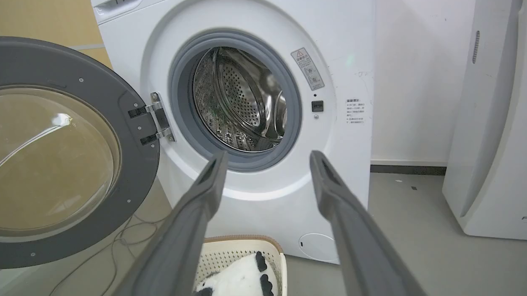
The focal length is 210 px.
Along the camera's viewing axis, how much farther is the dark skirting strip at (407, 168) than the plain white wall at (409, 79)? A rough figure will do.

Just about 6 inches.

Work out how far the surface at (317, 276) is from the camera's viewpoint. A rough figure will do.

23 inches or so.

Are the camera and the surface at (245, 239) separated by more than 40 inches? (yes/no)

no

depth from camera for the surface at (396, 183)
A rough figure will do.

34 inches from the camera.

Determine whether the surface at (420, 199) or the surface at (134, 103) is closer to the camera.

It's the surface at (134, 103).

